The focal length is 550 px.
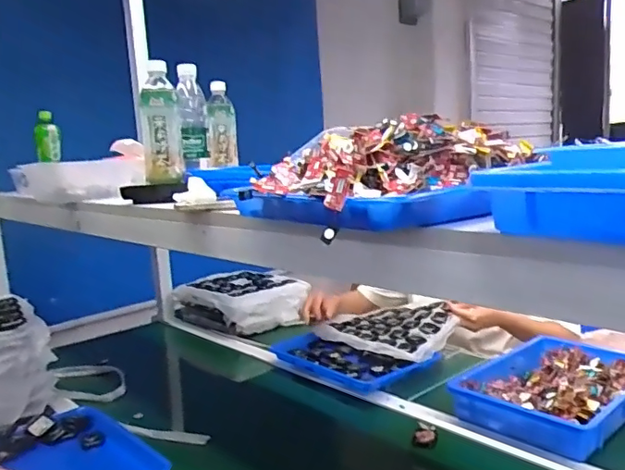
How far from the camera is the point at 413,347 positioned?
116.4 centimetres

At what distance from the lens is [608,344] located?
2288mm

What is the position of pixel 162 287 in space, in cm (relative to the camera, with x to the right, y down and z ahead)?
(-43.2, 15.0, 158.7)

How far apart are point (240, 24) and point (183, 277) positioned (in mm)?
799

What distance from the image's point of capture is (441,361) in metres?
1.163

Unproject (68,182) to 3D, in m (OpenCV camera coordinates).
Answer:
(-0.444, -0.095, 1.006)

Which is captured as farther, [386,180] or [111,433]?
[111,433]

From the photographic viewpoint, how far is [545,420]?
0.848 metres

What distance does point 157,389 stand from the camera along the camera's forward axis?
1.551 meters

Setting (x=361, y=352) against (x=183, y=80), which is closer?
(x=183, y=80)

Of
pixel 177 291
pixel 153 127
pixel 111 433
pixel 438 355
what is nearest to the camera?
pixel 153 127

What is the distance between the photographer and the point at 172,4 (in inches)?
58.40

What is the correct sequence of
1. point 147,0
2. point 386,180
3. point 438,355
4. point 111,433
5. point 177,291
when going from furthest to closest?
1. point 177,291
2. point 147,0
3. point 438,355
4. point 111,433
5. point 386,180

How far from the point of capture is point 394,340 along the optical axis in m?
1.201

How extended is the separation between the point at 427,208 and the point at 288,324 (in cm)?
111.4

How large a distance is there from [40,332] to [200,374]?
1.901 ft

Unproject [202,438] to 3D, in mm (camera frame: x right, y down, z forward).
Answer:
(-186, 344, 936)

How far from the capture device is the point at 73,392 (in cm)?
113.9

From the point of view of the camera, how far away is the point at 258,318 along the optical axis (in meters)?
1.425

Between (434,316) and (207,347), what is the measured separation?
2.148ft

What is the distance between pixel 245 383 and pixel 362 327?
392 millimetres

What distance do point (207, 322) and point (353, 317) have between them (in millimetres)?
449

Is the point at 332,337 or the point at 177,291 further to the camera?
the point at 177,291
